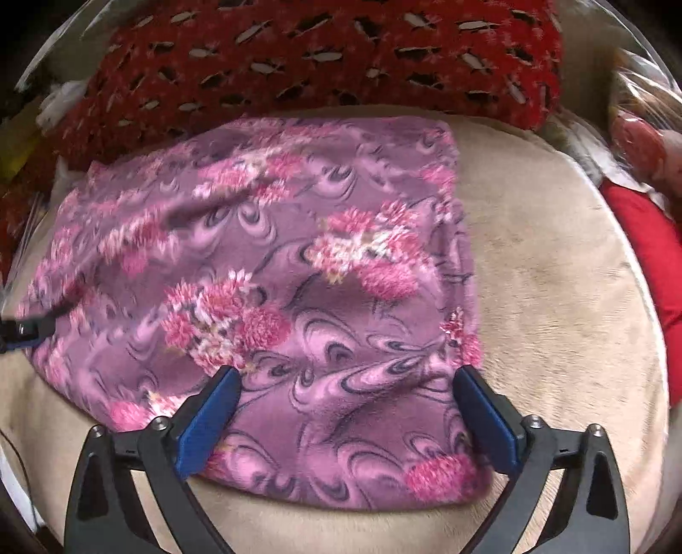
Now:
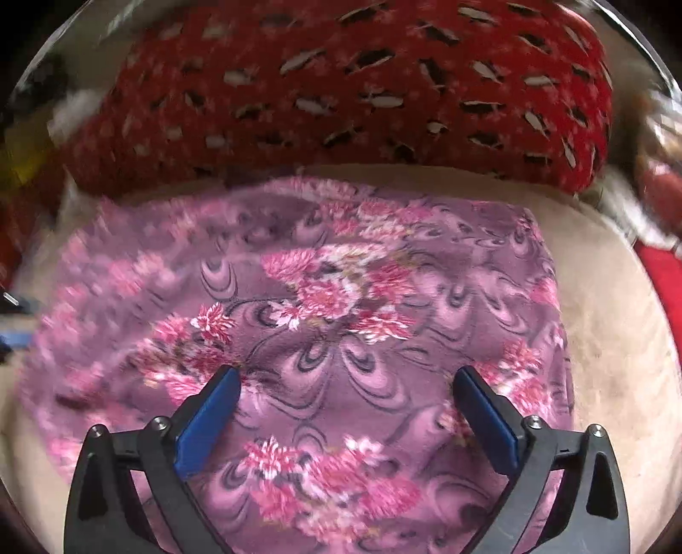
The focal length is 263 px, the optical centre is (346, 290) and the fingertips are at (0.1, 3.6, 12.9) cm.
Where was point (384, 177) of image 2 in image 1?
[319, 115]
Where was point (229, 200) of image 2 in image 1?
[187, 142]
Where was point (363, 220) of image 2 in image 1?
[283, 139]
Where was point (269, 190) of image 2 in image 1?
[216, 130]
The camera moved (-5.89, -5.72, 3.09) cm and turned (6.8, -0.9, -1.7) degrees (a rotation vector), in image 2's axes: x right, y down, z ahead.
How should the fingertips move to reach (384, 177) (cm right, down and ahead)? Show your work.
In image 1: (319, 115)
Lens distortion: too large to triangulate
Estimated depth ≈ 23.7 cm
Right of the camera ≈ 3.7 cm
Down from the camera ≈ -10.9 cm
Offset = (right, down, depth) - fingertips = (3.7, -10.9, 23.7) - (0.1, 3.6, 12.9) = (3.6, -14.5, 10.8) cm
Would the fingertips close on that exact spot? no
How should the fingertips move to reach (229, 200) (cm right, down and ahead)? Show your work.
In image 1: (187, 142)
Lens distortion: too large to triangulate
Estimated depth ≈ 18.2 cm
Right of the camera ≈ -9.2 cm
Down from the camera ≈ -7.0 cm
Offset = (right, down, depth) - fingertips = (-9.2, -7.0, 18.2) - (0.1, 3.6, 12.9) = (-9.3, -10.6, 5.3) cm
Would the fingertips close on that exact spot? no
